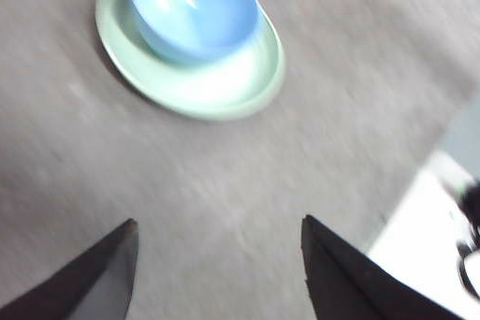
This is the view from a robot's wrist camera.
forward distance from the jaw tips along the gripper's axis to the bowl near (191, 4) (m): 0.399
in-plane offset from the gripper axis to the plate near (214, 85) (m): 0.008 left, 0.044 down
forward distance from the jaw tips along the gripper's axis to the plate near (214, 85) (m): 0.330
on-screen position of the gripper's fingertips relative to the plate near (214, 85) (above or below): below
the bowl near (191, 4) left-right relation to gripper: left
